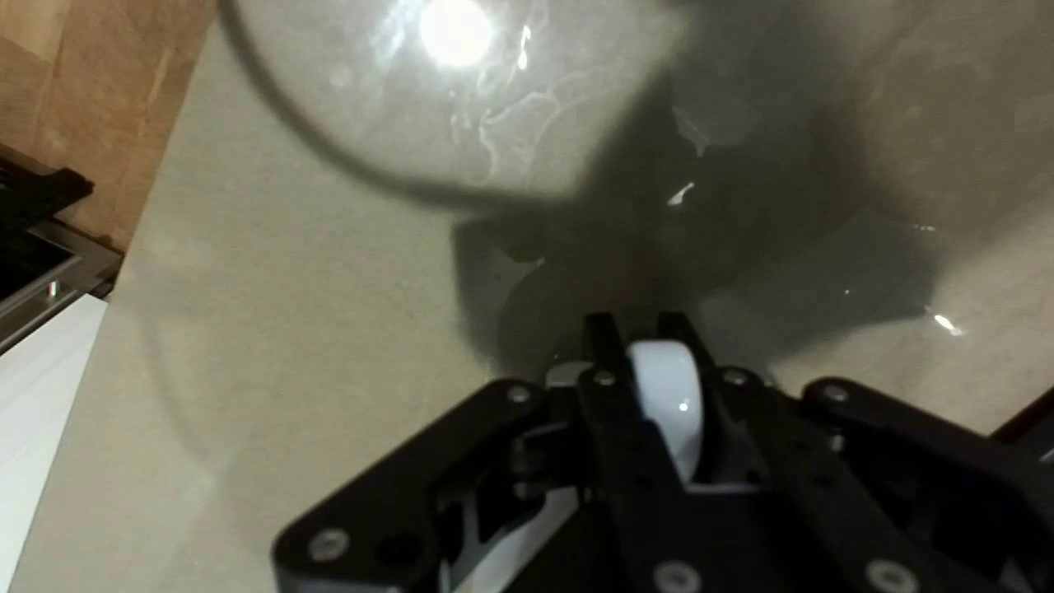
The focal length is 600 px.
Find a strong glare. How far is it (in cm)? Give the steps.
Location: (455, 25)
Opposite edges: (420, 33), (492, 33)
Size in the image = 492 − 420 = 72 px
Physical size ≈ 1.7 cm
Distance = focal length × physical size / size in the image = 600 × 1.7 / 72 = 14.2 cm
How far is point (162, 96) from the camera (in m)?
1.052
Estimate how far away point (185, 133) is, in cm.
15.5
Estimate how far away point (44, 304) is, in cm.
102.7
